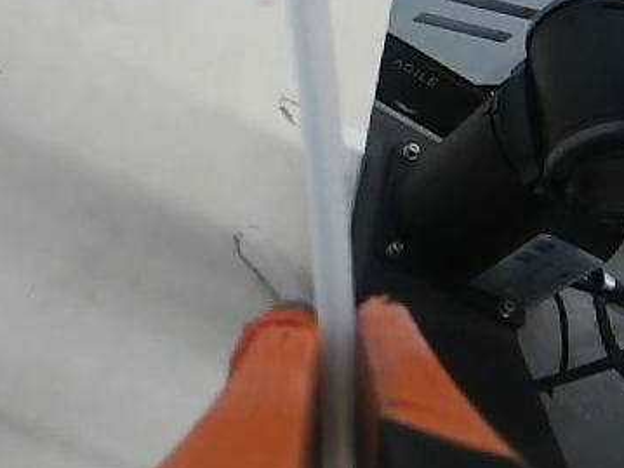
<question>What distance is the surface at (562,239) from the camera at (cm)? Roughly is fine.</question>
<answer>36cm</answer>
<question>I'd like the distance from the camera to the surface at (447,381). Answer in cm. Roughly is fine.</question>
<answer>10cm</answer>
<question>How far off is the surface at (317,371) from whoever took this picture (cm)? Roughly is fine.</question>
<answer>10cm</answer>
